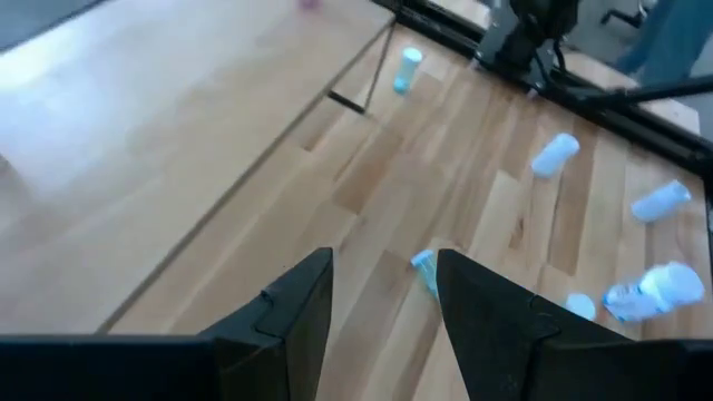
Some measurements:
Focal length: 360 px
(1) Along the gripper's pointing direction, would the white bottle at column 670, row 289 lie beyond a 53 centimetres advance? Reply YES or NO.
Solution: NO
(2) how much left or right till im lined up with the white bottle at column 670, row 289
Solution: 30.6 centimetres to the right, more or less.
